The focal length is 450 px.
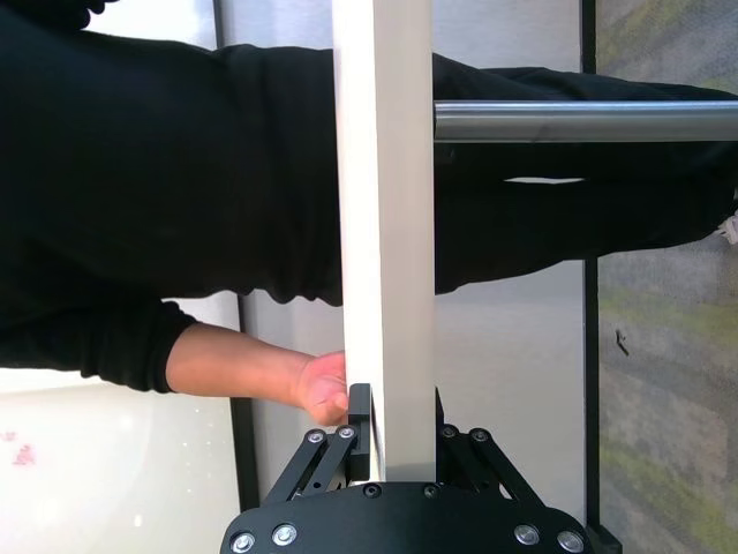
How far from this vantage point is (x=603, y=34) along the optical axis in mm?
1196

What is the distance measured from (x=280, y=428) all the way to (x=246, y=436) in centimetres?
9.2

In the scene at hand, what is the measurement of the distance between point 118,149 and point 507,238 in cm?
51.7

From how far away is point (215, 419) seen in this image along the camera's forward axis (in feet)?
3.896

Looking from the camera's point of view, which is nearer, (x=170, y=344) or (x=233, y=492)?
(x=170, y=344)

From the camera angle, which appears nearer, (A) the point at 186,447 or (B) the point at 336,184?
(B) the point at 336,184

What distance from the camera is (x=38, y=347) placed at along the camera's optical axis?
0.541 metres

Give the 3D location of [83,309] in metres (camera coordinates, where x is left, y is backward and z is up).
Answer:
(0.355, -0.568, -0.035)

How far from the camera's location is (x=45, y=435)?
1.119 metres

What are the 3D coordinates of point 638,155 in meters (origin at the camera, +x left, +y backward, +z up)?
(-0.410, -0.669, 0.189)

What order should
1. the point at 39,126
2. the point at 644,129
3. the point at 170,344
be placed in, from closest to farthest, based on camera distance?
the point at 644,129, the point at 39,126, the point at 170,344

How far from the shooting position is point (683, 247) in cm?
100.0

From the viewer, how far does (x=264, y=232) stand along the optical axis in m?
0.572

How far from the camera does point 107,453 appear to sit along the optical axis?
1.149 m

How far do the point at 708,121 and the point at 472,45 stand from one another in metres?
1.022

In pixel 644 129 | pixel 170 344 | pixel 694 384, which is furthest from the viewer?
pixel 694 384

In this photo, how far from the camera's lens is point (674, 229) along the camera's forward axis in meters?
0.730

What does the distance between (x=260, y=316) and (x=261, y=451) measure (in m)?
0.368

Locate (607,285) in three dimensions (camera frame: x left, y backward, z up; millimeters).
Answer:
(-683, -1263, -11)

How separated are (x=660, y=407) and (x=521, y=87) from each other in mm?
912

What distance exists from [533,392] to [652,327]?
1.239 feet

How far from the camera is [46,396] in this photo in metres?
1.107

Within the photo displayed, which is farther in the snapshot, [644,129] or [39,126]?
[39,126]
